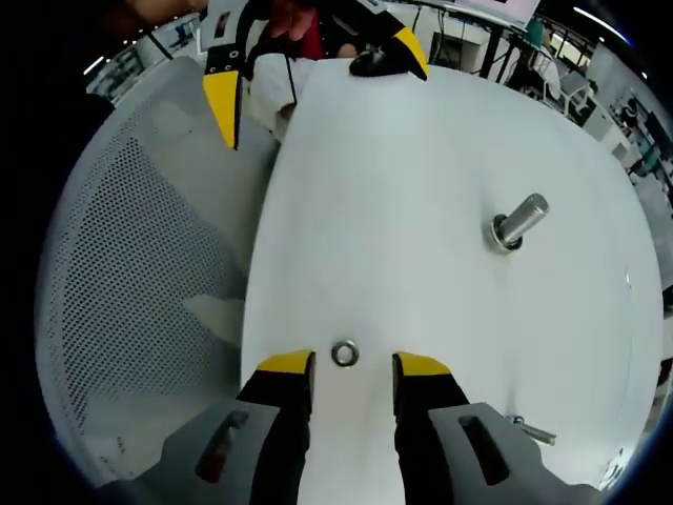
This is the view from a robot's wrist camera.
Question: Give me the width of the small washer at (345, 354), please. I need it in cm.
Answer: about 1.8 cm

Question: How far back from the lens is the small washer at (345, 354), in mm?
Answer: about 140 mm

